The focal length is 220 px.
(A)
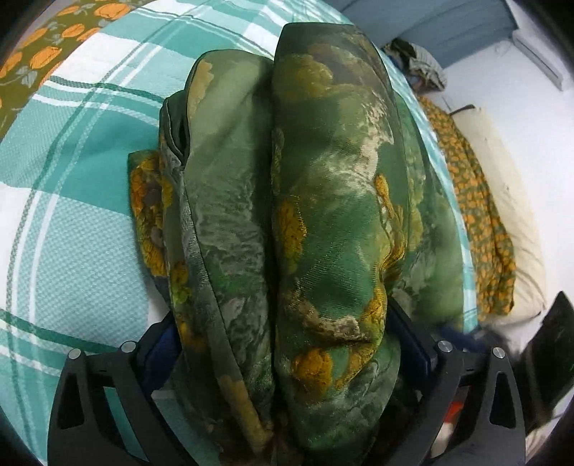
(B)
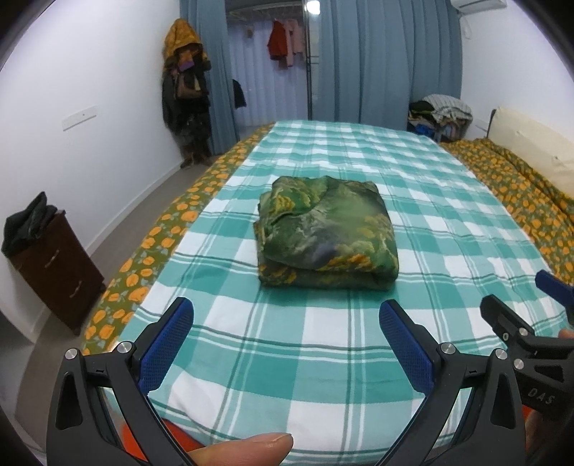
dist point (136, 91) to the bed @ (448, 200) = 93.2 inches.
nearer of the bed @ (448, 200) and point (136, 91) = The bed @ (448, 200).
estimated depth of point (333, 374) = 11.1 inches.
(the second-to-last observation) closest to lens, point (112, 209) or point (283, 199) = Point (283, 199).
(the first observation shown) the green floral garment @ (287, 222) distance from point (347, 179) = 0.9 inches.
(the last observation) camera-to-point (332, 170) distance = 32.4 inches.
